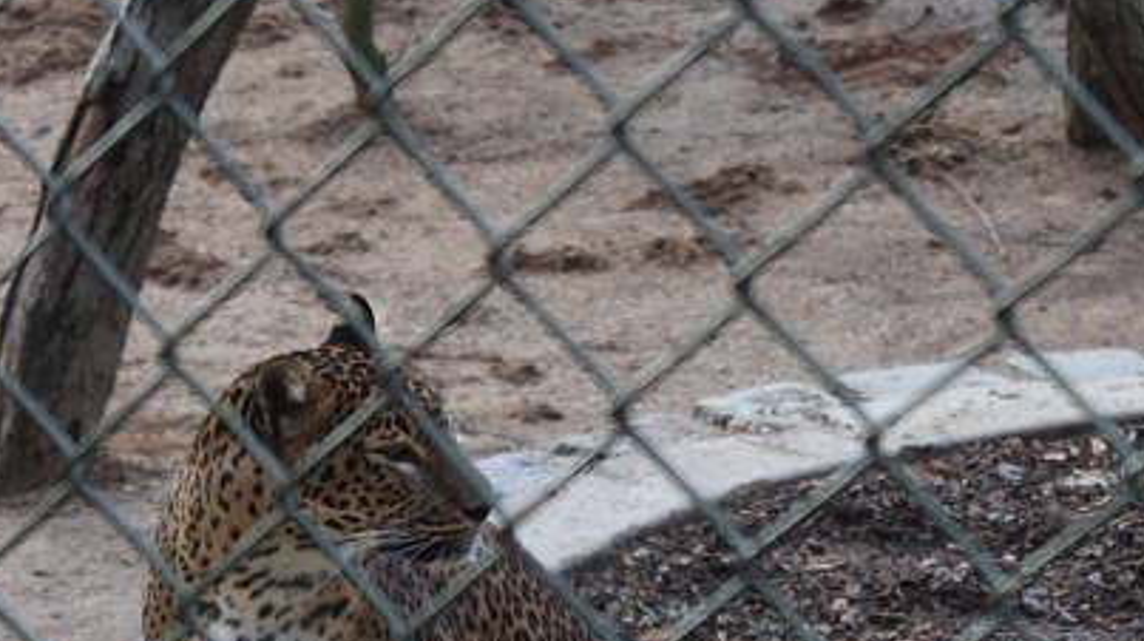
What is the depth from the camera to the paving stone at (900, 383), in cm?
690.6
